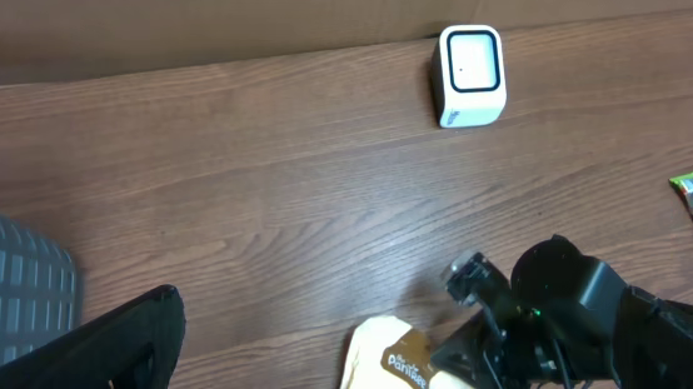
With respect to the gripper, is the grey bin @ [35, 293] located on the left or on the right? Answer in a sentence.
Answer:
I'm going with left.
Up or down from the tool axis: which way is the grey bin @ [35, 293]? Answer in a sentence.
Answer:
Move the gripper down.
